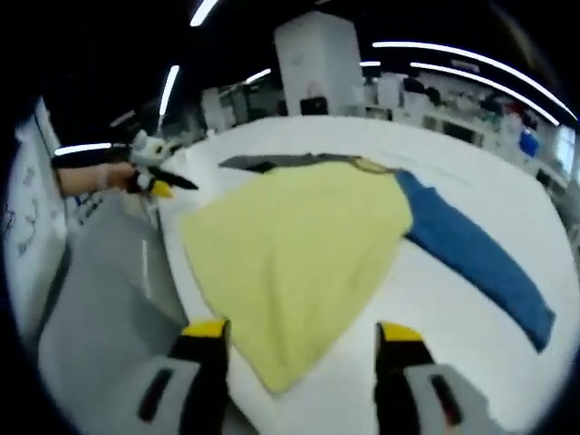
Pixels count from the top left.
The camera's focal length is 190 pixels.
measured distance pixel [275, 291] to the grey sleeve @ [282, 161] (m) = 0.406
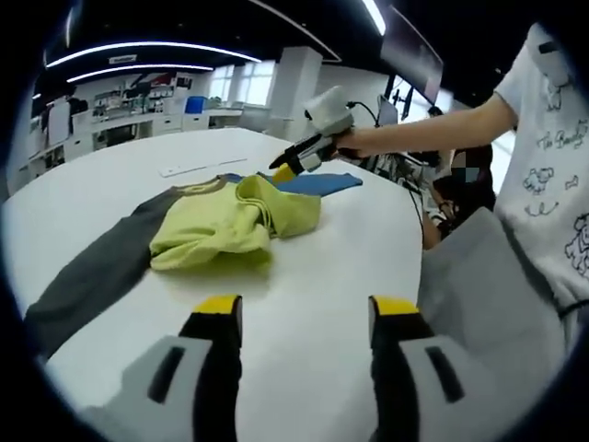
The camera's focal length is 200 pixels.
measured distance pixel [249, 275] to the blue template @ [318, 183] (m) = 0.367
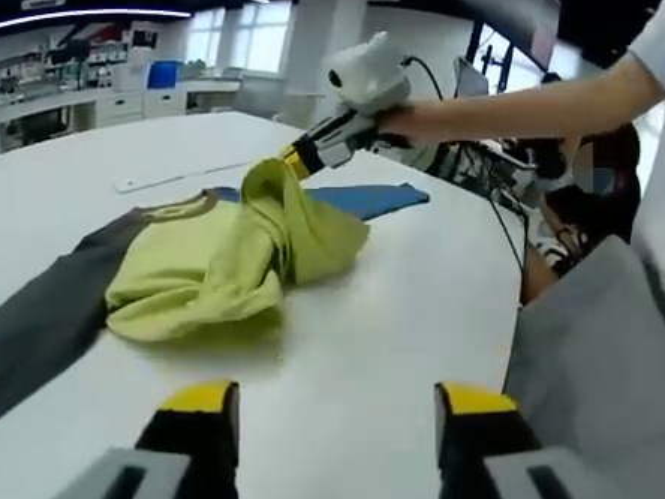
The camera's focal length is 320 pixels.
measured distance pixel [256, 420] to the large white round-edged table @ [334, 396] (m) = 0.062
